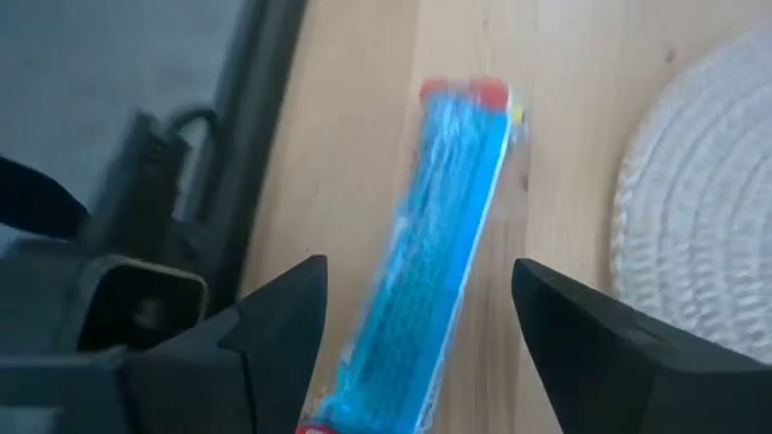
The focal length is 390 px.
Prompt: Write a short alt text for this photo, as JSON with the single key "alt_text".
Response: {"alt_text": "Dark gripper fingers on either side of a long blue package on a light wooden surface"}

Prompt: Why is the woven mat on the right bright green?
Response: The woven mat isn't green; it's off-white.

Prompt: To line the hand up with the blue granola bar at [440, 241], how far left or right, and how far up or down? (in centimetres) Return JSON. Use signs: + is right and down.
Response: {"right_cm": 0.4, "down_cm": -1.3}

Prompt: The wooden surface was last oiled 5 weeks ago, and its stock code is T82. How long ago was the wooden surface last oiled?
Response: 5 weeks ago

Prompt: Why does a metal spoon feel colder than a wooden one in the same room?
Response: Metal conducts heat away from your hand faster than wood does.

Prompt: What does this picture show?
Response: A long, shiny blue package with red at its ends lies on a light wooden surface between two dark gripper fingers, with part of a pale round woven mat at the right.

